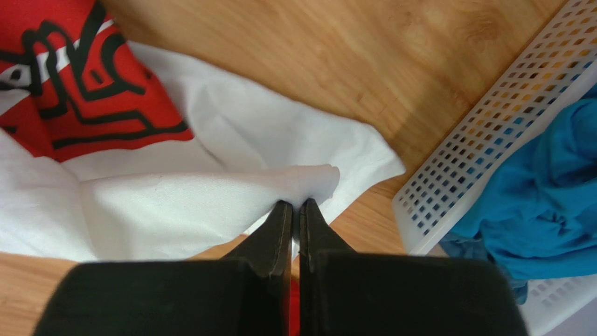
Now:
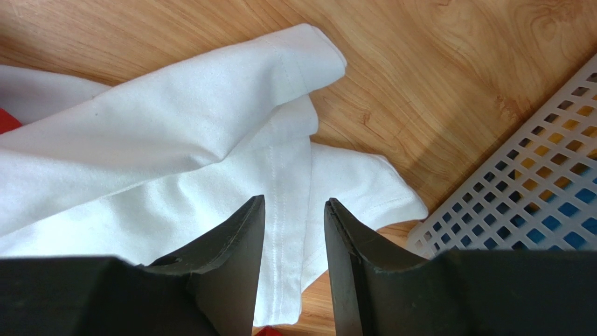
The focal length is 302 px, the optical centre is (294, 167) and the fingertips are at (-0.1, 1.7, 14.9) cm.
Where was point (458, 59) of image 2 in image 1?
[420, 60]
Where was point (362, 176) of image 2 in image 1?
[357, 138]
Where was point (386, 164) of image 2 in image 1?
[374, 131]
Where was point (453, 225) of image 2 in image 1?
[424, 184]
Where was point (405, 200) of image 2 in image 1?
[389, 159]
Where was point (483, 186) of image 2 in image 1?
[444, 155]
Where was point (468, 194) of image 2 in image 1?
[435, 159]
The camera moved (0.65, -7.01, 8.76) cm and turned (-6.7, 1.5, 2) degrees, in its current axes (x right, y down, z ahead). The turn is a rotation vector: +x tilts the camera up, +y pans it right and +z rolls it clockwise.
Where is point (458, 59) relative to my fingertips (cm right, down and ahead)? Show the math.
Same point in image 1: (420, 60)
Lens distortion: small
Corrected for the turn = (420, 60) rotated by (6.7, -1.5, -2) degrees = (412, 15)
Parallax in x = 412 − 458 = -46 px
Pixels from centre = 412 − 294 = 118 px
Depth = (focal length × move right − pixels from centre × move ahead) ÷ parallax = (302 × 0.65 − 118 × 8.76) ÷ (-46) = (196.3 − 1033.68) ÷ (-46) = -837.38 ÷ (-46) = 18.2 cm
Right of the camera = (x − centre x) × depth ÷ focal length = (458 − 294) × 18.2 ÷ 302 = 9.9 cm
Down from the camera = (y − centre y) × depth ÷ focal length = (59 − 167) × 18.2 ÷ 302 = -6.5 cm
Offset = (right, down, depth) − fingertips = (9.9, -6.5, 18.2) − (-0.1, 1.7, 14.9) = (10.0, -8.2, 3.3) cm
Between the fingers? no
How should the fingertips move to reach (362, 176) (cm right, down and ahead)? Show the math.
Same point in image 1: (357, 138)
Lens distortion: small
Corrected for the turn = (357, 138) rotated by (6.7, -1.5, -2) degrees = (348, 100)
Parallax in y = 100 − 176 = -76 px
Pixels from centre = 100 − 167 = -67 px
Depth = (focal length × move down − pixels from centre × move ahead) ÷ parallax = (302 × (-7.01) − (-67) × 8.76) ÷ (-76) = (-2117.02 − (-586.92)) ÷ (-76) = -1530.1 ÷ (-76) = 20.1 cm
Right of the camera = (x − centre x) × depth ÷ focal length = (362 − 294) × 20.1 ÷ 302 = 4.5 cm
Down from the camera = (y − centre y) × depth ÷ focal length = (176 − 167) × 20.1 ÷ 302 = 0.6 cm
Offset = (right, down, depth) − fingertips = (4.5, 0.6, 20.1) − (-0.1, 1.7, 14.9) = (4.6, -1.1, 5.2) cm
Between the fingers? no
